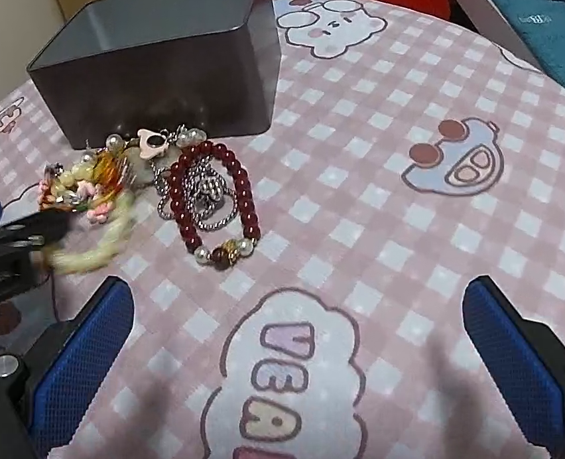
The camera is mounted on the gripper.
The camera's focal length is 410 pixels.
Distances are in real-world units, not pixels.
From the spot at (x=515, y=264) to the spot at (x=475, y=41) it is 18.4 cm.
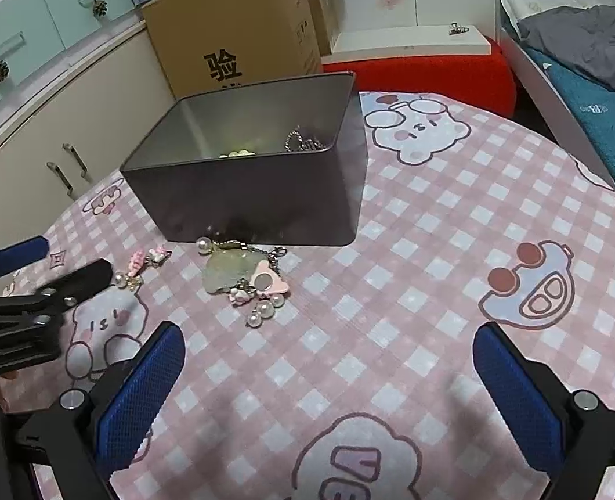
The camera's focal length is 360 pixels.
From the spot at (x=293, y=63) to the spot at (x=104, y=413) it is 104.0 cm.
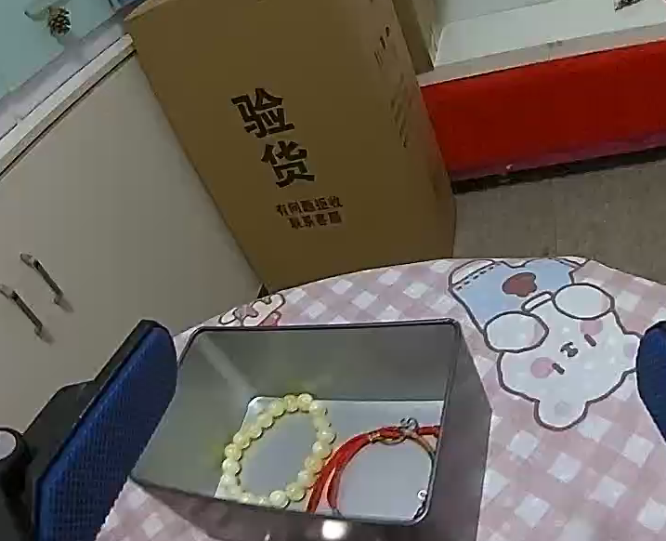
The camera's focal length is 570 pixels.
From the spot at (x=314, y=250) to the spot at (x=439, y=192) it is 32.8 cm.
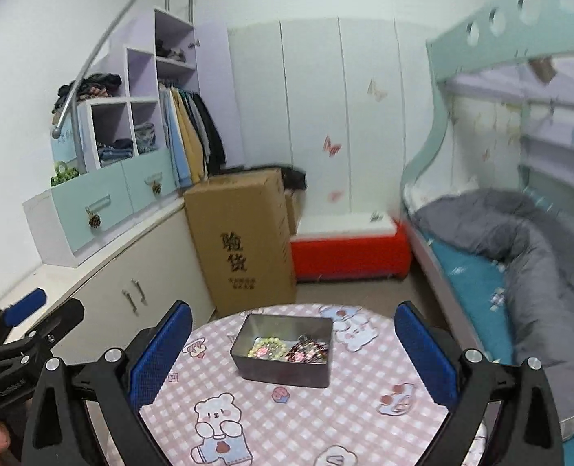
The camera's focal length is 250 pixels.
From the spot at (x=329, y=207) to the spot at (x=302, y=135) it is 55.2 cm.
